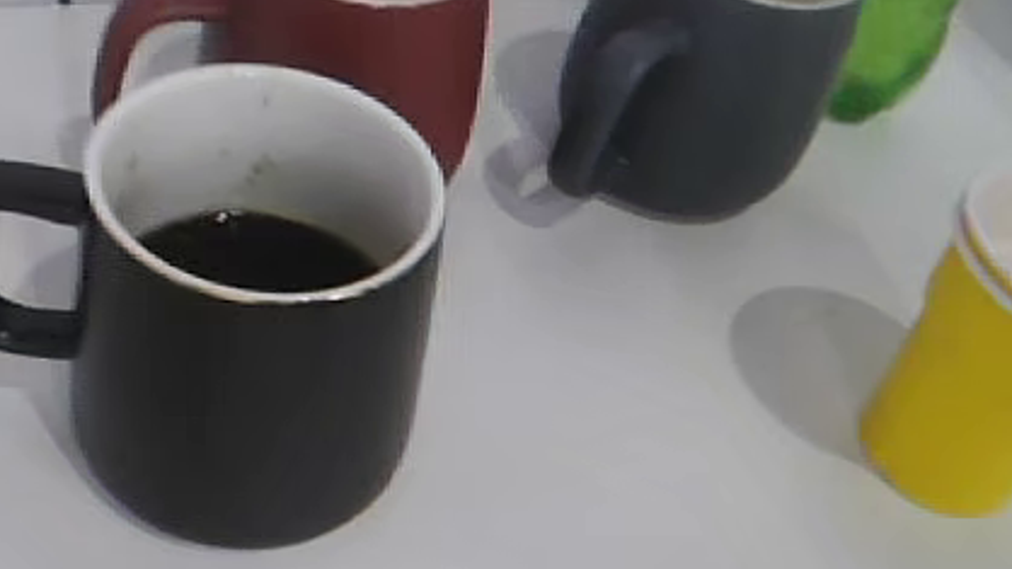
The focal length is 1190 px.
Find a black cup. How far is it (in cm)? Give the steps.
Position in the image: (717, 25)
Opposite edges: (586, 10), (826, 102)
Size in pixels = sqrt((826 - 586)**2 + (102 - 10)**2) = 257 px
Actual size ~ 8.3 cm
Depth = focal length * actual size / size in pixels = 1190 * 8.3 / 257 = 38.4 cm
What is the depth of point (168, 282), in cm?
23.5
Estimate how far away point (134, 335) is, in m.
0.248
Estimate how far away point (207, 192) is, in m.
0.295
